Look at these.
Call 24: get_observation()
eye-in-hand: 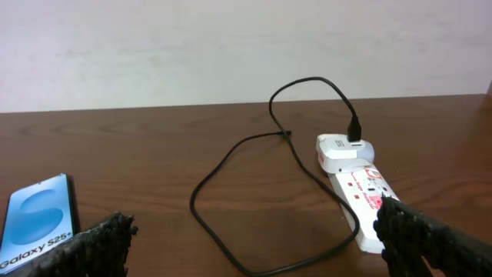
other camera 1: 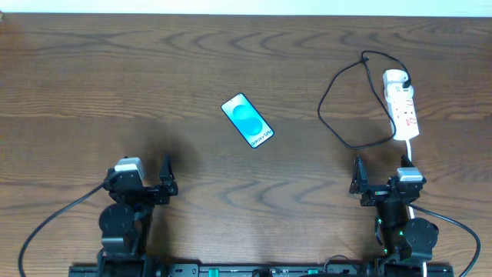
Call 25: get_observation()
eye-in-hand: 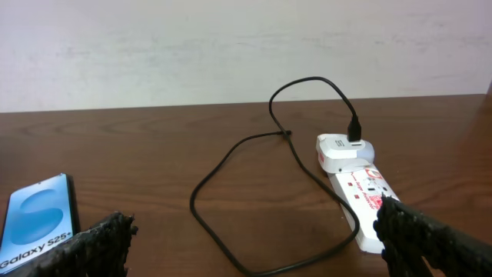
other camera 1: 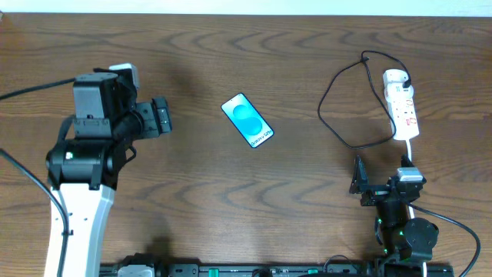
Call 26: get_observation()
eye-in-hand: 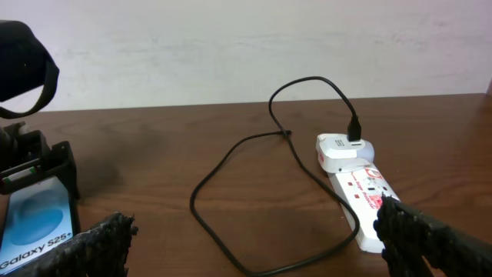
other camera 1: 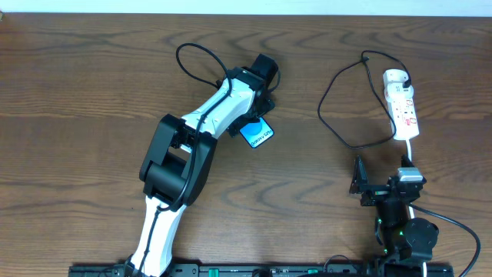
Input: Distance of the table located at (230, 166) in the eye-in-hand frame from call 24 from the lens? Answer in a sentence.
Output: The distance between the lens and the table located at (230, 166) in the eye-in-hand frame from call 24 is 40.5 centimetres.
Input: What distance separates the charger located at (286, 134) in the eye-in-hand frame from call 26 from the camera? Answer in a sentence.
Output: The camera is separated from the charger located at (286, 134) in the eye-in-hand frame from call 26 by 47.4 centimetres.
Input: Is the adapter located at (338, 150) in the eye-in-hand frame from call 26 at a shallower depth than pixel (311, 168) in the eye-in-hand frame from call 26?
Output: yes
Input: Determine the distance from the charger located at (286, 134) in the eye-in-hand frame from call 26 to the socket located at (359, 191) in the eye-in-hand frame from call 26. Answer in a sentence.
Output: Taking depth into account, the charger located at (286, 134) in the eye-in-hand frame from call 26 and the socket located at (359, 191) in the eye-in-hand frame from call 26 are 19.8 centimetres apart.
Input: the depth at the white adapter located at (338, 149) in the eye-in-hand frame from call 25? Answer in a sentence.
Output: Relative to the camera, the white adapter located at (338, 149) in the eye-in-hand frame from call 25 sits at a depth of 32.8 centimetres.
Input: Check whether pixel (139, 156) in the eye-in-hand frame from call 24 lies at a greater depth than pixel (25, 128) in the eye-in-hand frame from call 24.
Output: no
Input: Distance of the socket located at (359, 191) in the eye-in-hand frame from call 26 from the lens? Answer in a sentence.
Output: Looking through the camera, the socket located at (359, 191) in the eye-in-hand frame from call 26 is about 29.9 centimetres away.
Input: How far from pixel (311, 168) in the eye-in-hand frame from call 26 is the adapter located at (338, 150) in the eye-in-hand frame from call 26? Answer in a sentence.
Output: In the real scene, the adapter located at (338, 150) in the eye-in-hand frame from call 26 and pixel (311, 168) in the eye-in-hand frame from call 26 are separated by 6.9 centimetres, point to point.
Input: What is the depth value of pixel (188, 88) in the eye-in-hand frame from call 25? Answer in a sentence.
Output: Along the camera's viewing axis, pixel (188, 88) in the eye-in-hand frame from call 25 is 60.4 centimetres out.
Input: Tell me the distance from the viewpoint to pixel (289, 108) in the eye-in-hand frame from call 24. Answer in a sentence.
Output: The distance between the lens and pixel (289, 108) in the eye-in-hand frame from call 24 is 57.5 centimetres.
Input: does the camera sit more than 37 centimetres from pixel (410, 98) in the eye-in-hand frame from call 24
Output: yes
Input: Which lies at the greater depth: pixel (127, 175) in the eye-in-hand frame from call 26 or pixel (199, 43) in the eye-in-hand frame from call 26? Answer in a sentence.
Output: Between pixel (127, 175) in the eye-in-hand frame from call 26 and pixel (199, 43) in the eye-in-hand frame from call 26, the more distant from the lens is pixel (199, 43) in the eye-in-hand frame from call 26.
